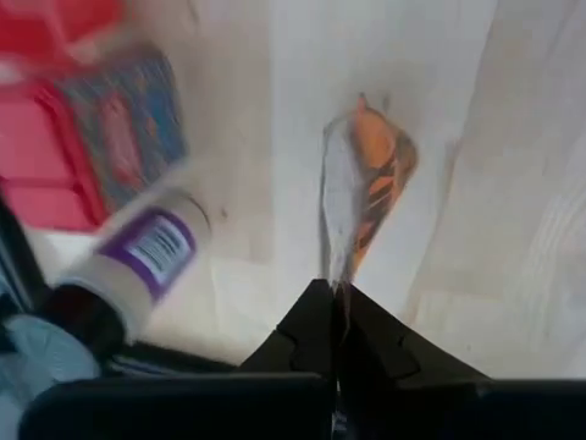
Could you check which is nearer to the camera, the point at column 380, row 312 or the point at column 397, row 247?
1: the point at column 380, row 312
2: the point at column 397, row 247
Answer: 1: the point at column 380, row 312
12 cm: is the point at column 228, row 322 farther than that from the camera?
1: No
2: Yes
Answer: 2: Yes
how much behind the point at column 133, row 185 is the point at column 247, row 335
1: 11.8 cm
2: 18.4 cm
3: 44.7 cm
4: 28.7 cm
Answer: 1: 11.8 cm
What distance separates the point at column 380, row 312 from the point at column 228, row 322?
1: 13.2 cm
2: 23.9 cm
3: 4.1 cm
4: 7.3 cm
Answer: 2: 23.9 cm
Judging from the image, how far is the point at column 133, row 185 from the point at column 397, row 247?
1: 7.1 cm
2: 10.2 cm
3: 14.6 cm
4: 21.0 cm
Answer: 3: 14.6 cm
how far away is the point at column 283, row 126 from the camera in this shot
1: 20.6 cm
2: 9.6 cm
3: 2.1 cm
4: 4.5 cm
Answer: 1: 20.6 cm
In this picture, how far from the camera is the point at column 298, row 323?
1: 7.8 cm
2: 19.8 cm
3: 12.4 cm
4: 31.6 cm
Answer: 1: 7.8 cm
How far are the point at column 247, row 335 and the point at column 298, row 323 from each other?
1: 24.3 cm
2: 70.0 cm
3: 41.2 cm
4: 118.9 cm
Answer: 1: 24.3 cm
